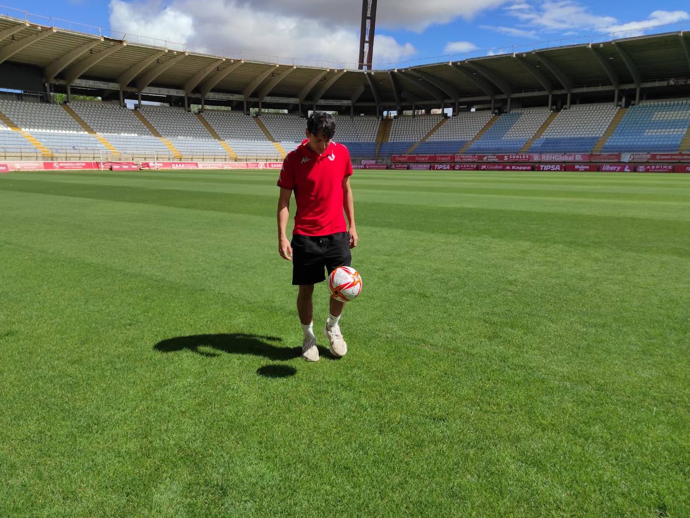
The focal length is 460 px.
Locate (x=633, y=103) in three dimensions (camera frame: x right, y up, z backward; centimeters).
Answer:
(3211, 1731, -5121)

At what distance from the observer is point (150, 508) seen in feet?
7.38

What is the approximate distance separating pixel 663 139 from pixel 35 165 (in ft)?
190

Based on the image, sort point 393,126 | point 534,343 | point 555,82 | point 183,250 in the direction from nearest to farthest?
point 534,343
point 183,250
point 555,82
point 393,126

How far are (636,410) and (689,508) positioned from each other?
894mm

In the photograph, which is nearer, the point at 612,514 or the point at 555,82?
the point at 612,514

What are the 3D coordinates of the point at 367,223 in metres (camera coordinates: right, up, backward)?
(0.55, 0.88, -11.44)

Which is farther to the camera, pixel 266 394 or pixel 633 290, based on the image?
pixel 633 290

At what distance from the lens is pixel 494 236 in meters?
9.56

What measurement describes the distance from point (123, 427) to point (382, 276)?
4301 mm

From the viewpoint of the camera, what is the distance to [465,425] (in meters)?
2.92

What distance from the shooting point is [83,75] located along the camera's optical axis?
52.4 m

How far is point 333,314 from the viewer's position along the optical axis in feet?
13.2

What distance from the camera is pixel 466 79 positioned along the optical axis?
5801cm

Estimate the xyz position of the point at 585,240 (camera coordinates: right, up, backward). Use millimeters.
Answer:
(4724, 367, -9052)

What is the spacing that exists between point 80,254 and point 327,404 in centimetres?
636

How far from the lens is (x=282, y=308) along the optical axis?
5309 millimetres

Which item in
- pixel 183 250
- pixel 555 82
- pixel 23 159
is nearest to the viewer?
pixel 183 250

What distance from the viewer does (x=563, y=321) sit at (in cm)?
481

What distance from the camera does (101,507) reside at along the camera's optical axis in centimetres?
226

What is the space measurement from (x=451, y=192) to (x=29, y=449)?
19.1 meters

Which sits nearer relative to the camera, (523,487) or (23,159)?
(523,487)

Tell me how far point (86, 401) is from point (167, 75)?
2349 inches
